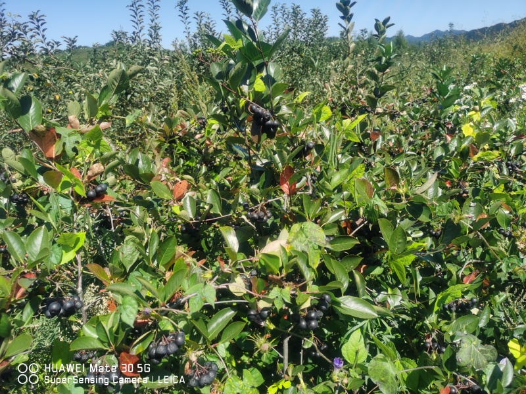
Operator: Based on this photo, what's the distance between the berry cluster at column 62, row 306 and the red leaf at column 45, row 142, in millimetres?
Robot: 163 mm
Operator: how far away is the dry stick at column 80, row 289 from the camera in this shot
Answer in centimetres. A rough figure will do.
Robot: 42 cm
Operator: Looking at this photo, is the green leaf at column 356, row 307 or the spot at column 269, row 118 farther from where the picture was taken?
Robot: the spot at column 269, row 118
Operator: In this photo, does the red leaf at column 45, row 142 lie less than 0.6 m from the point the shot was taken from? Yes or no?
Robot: yes
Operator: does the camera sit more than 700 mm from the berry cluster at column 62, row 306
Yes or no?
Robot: no
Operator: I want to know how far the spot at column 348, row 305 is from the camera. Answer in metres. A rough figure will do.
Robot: 0.40 m
